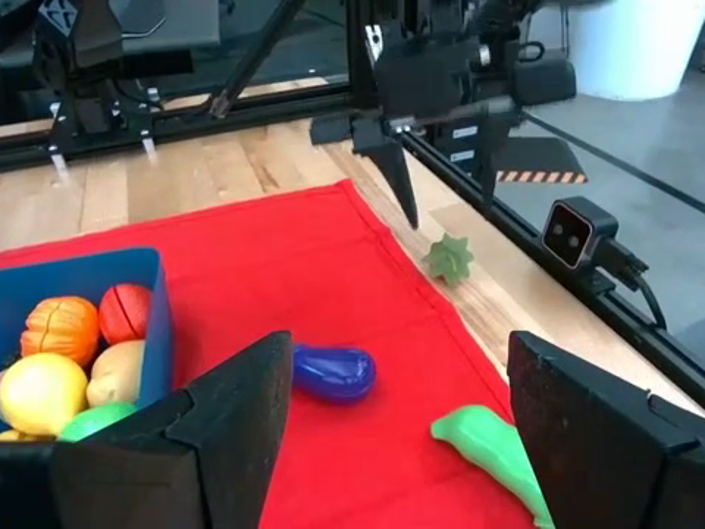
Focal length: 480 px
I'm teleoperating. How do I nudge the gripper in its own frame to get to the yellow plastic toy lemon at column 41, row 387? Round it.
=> 19cm to the left, 9cm down, 12cm forward
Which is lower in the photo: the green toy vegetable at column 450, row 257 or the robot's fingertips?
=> the robot's fingertips
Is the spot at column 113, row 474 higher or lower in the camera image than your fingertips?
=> lower
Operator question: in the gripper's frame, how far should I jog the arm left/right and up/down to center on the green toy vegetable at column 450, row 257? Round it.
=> 6cm to the right, 6cm down
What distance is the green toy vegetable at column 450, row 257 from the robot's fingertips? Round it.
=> 27cm
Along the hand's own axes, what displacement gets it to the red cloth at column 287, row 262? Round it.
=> 7cm to the left, 8cm down, 29cm forward
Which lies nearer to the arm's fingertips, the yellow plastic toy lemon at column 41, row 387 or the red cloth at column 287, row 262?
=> the yellow plastic toy lemon
